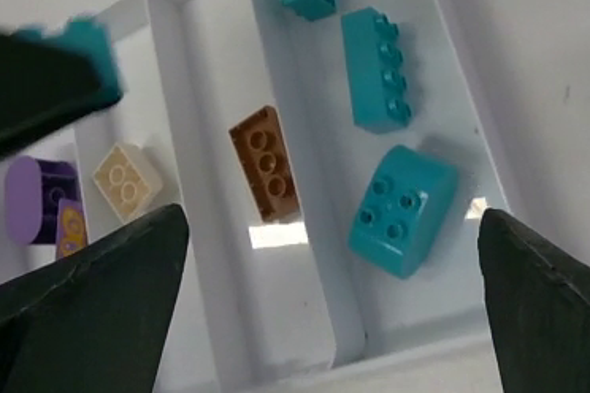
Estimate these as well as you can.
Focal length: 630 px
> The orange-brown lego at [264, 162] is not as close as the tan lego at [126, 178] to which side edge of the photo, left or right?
Left
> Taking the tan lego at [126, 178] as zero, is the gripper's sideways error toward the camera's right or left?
Right
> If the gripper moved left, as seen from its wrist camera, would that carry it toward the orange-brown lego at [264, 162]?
Yes
